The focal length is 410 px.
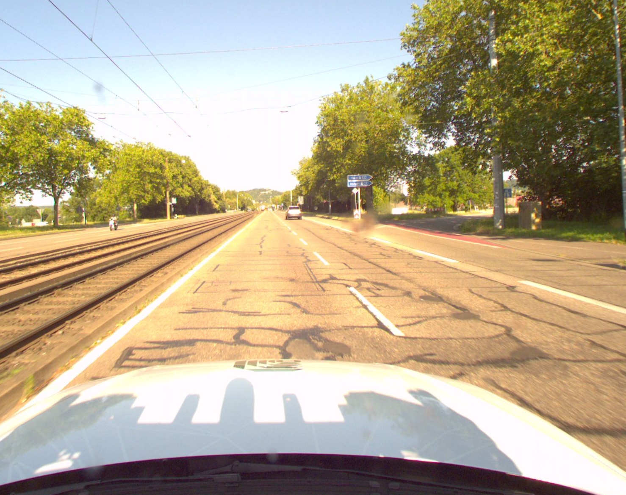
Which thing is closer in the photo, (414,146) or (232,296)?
(232,296)

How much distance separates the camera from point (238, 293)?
734 cm

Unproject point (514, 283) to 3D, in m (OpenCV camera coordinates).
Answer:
(3.76, 0.63, 8.51)

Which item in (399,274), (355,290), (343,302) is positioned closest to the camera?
(343,302)

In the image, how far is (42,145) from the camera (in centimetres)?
3217

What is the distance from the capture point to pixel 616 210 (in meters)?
28.1

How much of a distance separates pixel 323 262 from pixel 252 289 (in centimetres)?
401

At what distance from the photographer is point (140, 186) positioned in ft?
229

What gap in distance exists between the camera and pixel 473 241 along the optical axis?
18674 millimetres

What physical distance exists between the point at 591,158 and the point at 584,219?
409 inches

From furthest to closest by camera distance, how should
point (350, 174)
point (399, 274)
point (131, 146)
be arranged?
1. point (131, 146)
2. point (350, 174)
3. point (399, 274)

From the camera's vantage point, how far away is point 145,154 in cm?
6235

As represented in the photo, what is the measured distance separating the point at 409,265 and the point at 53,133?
40.3m

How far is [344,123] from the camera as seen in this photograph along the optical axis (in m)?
46.8

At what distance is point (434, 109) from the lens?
29.8 metres

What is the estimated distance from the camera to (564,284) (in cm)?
852

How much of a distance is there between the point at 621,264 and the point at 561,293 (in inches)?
163

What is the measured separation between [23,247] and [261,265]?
51.0ft

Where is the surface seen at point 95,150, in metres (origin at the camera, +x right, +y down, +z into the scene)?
(-24.06, -10.48, 41.88)

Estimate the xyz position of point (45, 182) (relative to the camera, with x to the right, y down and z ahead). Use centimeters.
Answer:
(-2920, -692, 4097)

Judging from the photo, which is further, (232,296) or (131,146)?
(131,146)

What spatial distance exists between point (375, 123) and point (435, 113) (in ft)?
55.1

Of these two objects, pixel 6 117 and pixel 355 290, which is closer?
pixel 355 290
